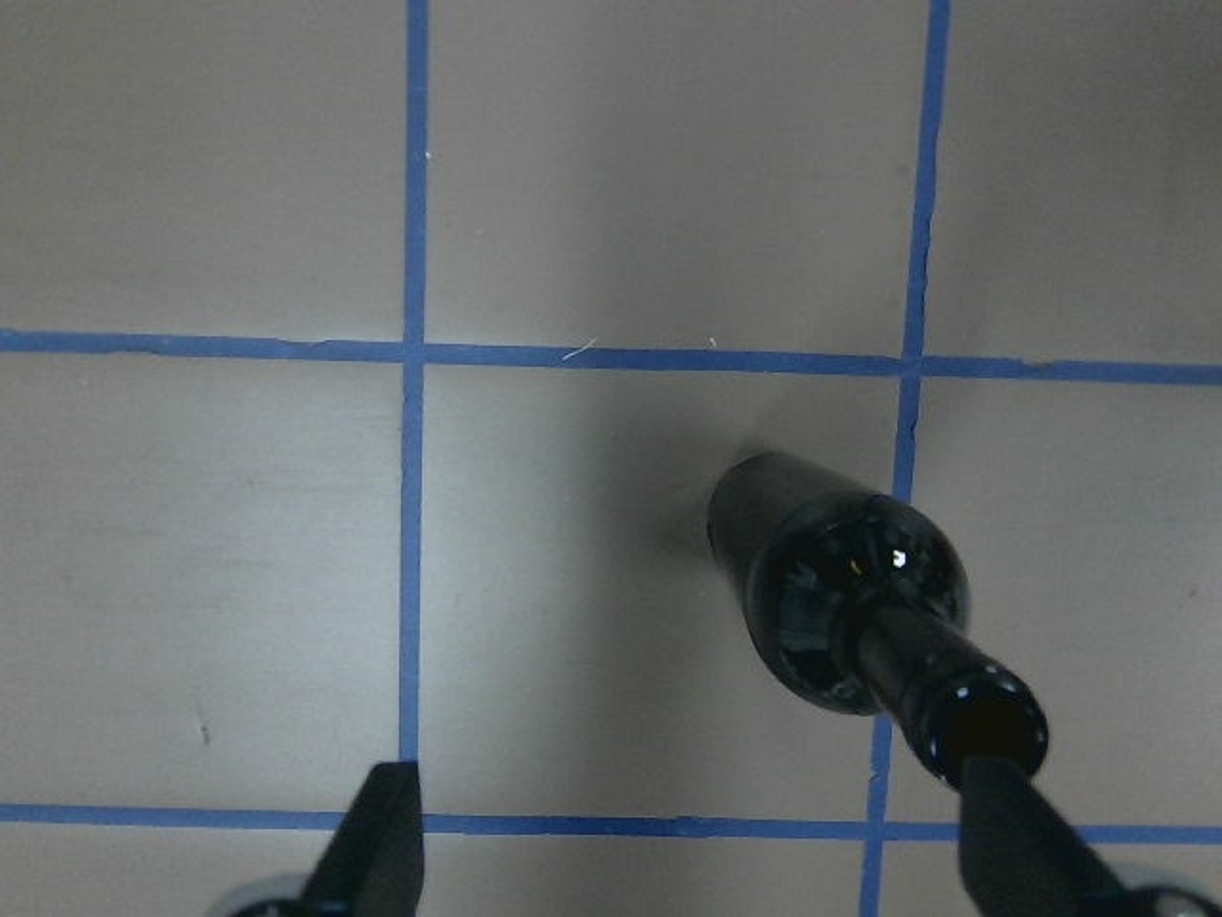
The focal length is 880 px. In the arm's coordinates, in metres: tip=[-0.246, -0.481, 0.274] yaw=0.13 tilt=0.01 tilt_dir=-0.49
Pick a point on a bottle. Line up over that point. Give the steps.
Bottle: pixel (850, 583)
Going straight down, the gripper lands at: (636, 515)
Offset right in the image ≈ 0.058 m
Offset up in the image ≈ 0.010 m, ignoring height (the point only appears below the landing spot because of the viewpoint)
Image right, in the arm's axes = (cos(yaw), sin(yaw)) = (cos(0.13), sin(0.13)) = (0.992, 0.130)
Image up, in the arm's axes = (-sin(yaw), cos(yaw)) = (-0.130, 0.992)
Move = offset right * image right + offset up * image up = 0.058 * (0.992, 0.130) + 0.010 * (-0.130, 0.992) = (0.056, 0.017) m
Target = tip + move = (-0.246, -0.481) + (0.056, 0.017) = (-0.190, -0.464) m
Distance to move = sqrt(0.056^2 + 0.017^2) = 0.059 m
Already lined up (within 0.02 m)? 0.059 >= 0.02, so no
